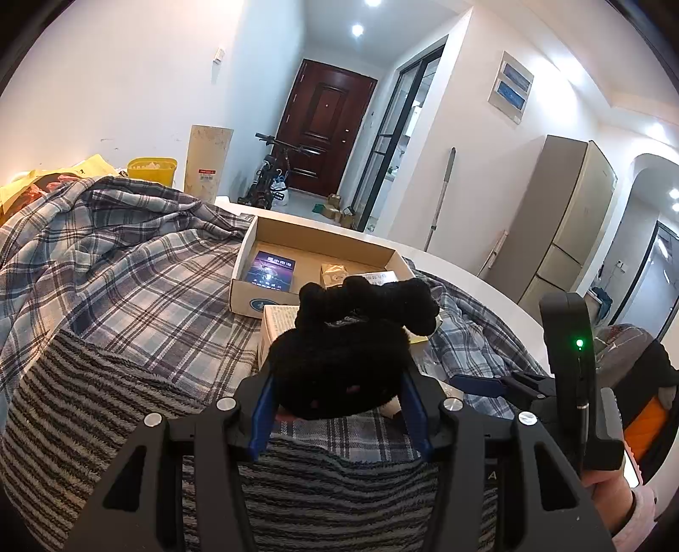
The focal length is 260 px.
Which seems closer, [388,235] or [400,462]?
[400,462]

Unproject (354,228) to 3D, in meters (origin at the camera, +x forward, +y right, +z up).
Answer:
(2.905, 0.165, 0.659)

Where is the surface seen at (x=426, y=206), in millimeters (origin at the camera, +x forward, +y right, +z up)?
(1578, 567, 520)

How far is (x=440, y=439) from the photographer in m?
0.060

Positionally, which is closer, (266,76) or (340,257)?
(340,257)

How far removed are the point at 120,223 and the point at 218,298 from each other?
0.629 ft

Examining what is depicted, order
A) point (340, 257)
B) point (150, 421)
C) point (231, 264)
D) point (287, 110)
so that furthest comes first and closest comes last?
1. point (287, 110)
2. point (340, 257)
3. point (231, 264)
4. point (150, 421)

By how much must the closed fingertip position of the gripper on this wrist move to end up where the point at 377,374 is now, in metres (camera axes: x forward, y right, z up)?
(-0.040, 0.014, 0.003)

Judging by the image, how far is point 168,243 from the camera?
0.282 m

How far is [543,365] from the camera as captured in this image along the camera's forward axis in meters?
0.374

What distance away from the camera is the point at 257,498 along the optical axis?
0.293ft

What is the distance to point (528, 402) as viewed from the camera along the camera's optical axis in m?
0.150

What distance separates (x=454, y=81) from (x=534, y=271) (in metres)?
1.360

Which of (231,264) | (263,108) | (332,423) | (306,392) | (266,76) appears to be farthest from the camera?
(263,108)

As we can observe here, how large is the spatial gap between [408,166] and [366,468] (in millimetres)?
1740

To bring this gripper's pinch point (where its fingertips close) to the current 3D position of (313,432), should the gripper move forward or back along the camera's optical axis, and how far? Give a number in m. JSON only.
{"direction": "forward", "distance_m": 0.039}

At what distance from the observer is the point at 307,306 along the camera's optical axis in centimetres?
9.8

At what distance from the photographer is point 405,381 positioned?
9.0 centimetres

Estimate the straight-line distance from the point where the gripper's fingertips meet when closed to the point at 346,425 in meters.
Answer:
0.090

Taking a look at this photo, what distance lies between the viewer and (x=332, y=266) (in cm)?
21.2

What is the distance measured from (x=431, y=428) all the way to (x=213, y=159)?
19.16 inches

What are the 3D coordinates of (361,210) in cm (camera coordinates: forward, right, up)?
(278.5, 24.4, 83.7)

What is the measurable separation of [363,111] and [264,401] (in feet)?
14.208

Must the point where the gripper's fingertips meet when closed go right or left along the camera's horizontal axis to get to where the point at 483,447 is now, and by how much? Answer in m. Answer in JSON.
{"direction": "right", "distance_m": 0.037}

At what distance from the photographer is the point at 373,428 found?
188mm

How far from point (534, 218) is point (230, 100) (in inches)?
88.22

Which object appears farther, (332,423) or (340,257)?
(340,257)
